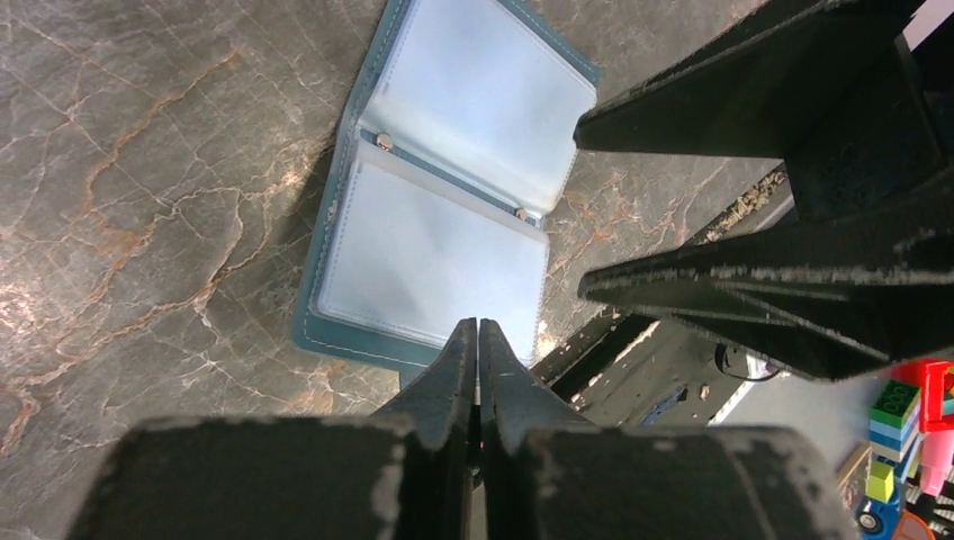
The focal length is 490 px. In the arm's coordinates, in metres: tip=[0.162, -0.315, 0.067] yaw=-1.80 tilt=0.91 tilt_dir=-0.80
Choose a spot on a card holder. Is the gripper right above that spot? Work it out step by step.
Card holder: pixel (475, 90)
Where the gripper would land: (427, 311)
Error right in the picture ≈ 0.028 m
Error up in the picture ≈ 0.082 m
Picture right, in the arm's axes = (cos(yaw), sin(yaw)) = (cos(-1.80), sin(-1.80)) = (-0.227, -0.974)
Picture up, in the arm's axes = (-sin(yaw), cos(yaw)) = (0.974, -0.227)
Move = error right × picture right + error up × picture up = 0.028 × (-0.227, -0.974) + 0.082 × (0.974, -0.227) = (0.074, -0.046) m
Goal = tip + move = (0.162, -0.315) + (0.074, -0.046) = (0.236, -0.361) m
Distance to move = √(0.074² + (-0.046)²) = 0.087 m
Lined up (within 0.02 m)? 0.087 ≥ 0.02, so no
